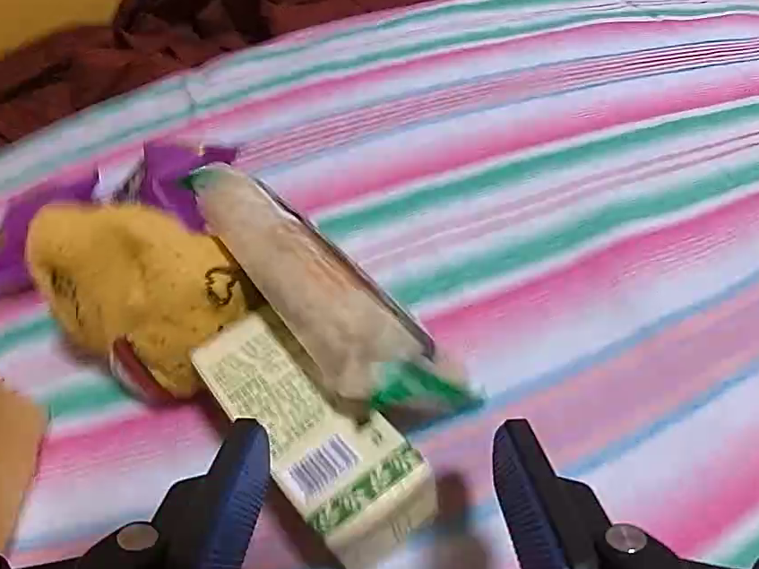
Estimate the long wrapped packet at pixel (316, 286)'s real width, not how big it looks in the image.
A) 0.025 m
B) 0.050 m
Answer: A) 0.025 m
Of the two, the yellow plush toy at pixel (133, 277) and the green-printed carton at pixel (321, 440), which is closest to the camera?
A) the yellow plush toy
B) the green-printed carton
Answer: B) the green-printed carton
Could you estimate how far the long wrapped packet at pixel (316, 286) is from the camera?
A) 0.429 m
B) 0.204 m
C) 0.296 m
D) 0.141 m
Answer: D) 0.141 m
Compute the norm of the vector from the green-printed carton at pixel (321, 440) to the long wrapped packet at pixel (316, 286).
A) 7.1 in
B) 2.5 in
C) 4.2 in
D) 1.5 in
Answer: D) 1.5 in
